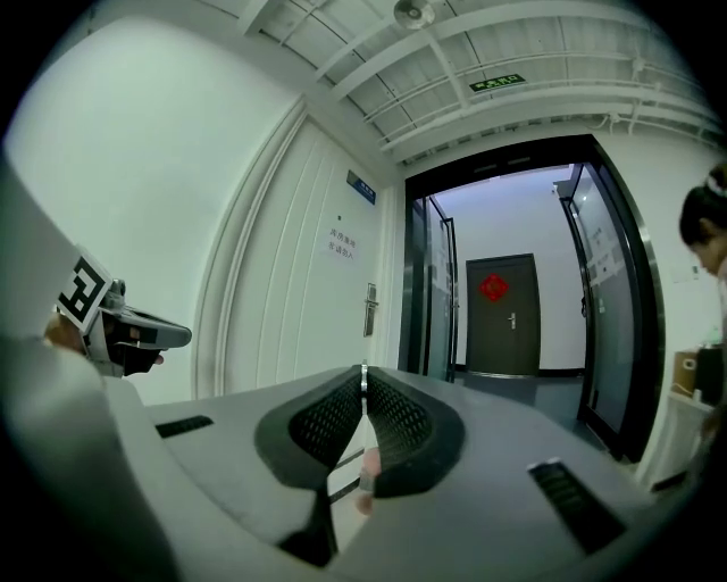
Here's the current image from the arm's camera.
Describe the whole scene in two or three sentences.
A gripper with dark, textured fingers points toward a white door and an open, black-framed glass doorway in an indoor space. Through the doorway is a dark door with a red decoration on it. A person with dark hair is partly visible at the right edge, and white beams and pipes run across the ceiling.

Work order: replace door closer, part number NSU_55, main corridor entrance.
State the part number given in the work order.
The part number is NSU_55.

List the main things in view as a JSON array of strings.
["gripper", "white door", "metal door handle", "blue sign", "paper notice", "glass doors", "dark door", "red decoration", "green ceiling sign", "black and white marker", "person"]

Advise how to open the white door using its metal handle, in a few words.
Grip the handle, turn it, then move the door gently.

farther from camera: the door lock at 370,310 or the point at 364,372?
It's the door lock.

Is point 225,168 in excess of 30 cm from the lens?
yes

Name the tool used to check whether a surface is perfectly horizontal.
A spirit level

